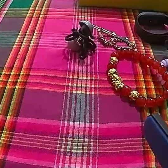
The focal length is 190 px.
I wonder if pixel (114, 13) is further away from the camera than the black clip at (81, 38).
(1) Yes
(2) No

(1)

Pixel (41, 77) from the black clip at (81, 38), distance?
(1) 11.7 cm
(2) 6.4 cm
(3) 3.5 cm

(2)

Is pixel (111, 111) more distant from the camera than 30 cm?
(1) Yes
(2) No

(2)

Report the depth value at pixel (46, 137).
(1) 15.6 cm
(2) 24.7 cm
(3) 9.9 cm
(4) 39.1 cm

(1)

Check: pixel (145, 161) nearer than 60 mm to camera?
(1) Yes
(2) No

(2)

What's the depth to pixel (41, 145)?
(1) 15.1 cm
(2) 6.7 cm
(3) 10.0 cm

(1)

